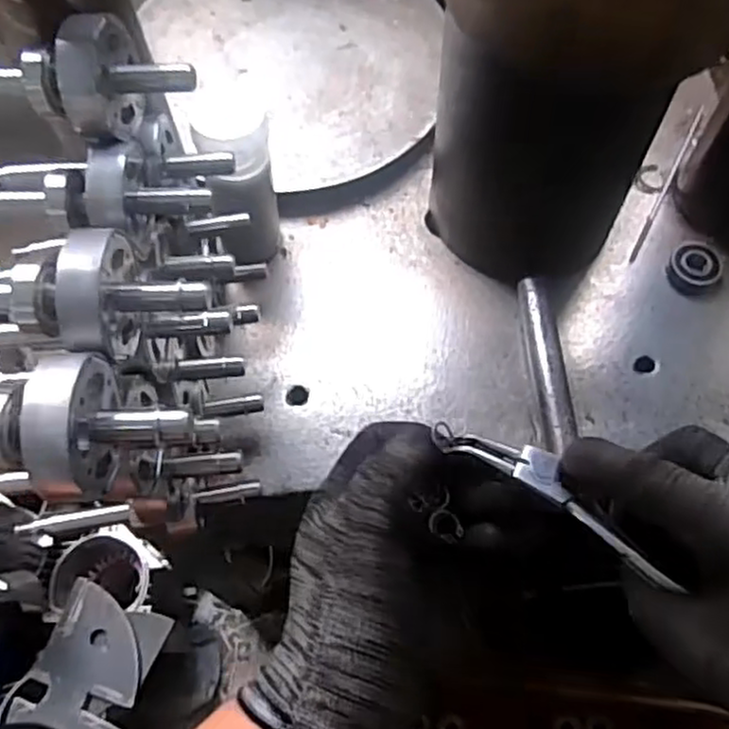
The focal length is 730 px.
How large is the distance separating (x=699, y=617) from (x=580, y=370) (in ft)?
0.685

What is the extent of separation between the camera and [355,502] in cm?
31.3

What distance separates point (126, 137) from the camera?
0.322m

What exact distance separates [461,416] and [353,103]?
0.256m

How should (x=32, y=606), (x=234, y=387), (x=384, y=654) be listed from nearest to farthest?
1. (x=384, y=654)
2. (x=234, y=387)
3. (x=32, y=606)

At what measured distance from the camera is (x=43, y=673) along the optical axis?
67.1 cm

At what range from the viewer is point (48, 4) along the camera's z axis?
0.318 meters

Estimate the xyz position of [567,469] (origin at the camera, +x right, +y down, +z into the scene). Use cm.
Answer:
(9.1, 4.7, 32.2)

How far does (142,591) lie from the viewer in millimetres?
712

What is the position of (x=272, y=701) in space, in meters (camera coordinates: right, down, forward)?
(-0.036, 0.134, 0.293)

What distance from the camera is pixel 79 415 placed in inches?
9.80

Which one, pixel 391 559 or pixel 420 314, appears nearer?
pixel 391 559

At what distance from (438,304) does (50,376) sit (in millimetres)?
297

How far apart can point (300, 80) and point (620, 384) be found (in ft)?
1.075

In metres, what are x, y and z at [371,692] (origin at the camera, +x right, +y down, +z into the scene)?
(0.003, 0.132, 0.294)

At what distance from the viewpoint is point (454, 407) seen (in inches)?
18.07

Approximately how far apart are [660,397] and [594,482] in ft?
0.565

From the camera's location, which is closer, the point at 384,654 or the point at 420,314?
the point at 384,654

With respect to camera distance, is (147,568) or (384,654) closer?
(384,654)

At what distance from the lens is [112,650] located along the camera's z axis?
67.7cm

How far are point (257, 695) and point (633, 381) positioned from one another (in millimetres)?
300

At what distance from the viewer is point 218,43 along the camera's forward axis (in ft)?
1.886

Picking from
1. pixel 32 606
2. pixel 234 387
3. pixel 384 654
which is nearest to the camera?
pixel 384 654
